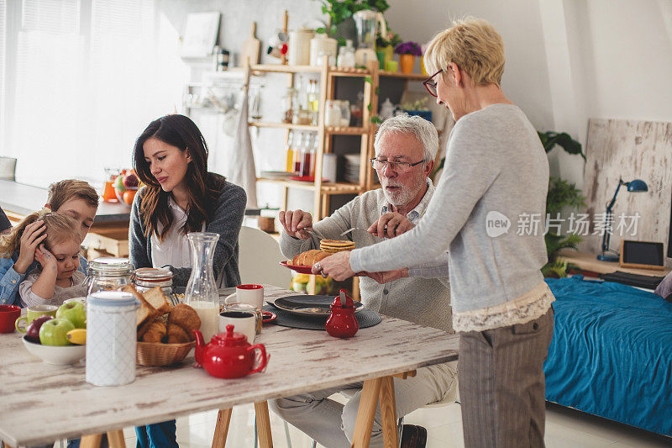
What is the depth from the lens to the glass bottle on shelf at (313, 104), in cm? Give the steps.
Edges: (313, 78), (312, 124)
Actual size across the line of sight: about 34.0 cm
Size in the image = sqrt((313 - 312)^2 + (124 - 78)^2) = 46 px
Focal length: about 710 px
Depth = focal length * actual size / size in the image = 710 * 34.0 / 46 = 524.8 cm
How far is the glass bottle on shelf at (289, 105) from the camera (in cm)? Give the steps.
Edges: (291, 86), (287, 123)
Actual size across the line of sight: about 27.8 cm
Size in the image = sqrt((291 - 287)^2 + (123 - 86)^2) = 37 px
Depth = focal length * actual size / size in the image = 710 * 27.8 / 37 = 533.5 cm
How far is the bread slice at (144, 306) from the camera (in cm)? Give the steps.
Edges: (130, 284), (146, 323)
Actual size across the line of sight: about 9.8 cm
Size in the image = sqrt((146 - 130)^2 + (323 - 284)^2) = 42 px
Depth = focal length * actual size / size in the image = 710 * 9.8 / 42 = 165.7 cm
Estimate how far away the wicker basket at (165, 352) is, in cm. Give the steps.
Edges: (136, 345), (194, 346)
Actual size across the line of sight: about 13.1 cm
Size in the image = sqrt((194 - 136)^2 + (346 - 345)^2) = 58 px
Depth = focal length * actual size / size in the image = 710 * 13.1 / 58 = 160.4 cm
